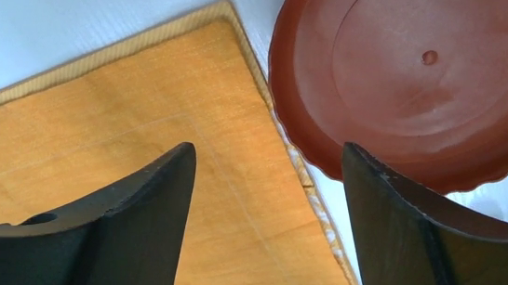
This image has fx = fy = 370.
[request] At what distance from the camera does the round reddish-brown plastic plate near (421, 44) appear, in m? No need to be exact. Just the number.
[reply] 0.19
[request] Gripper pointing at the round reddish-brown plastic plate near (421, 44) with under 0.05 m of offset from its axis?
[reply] No.
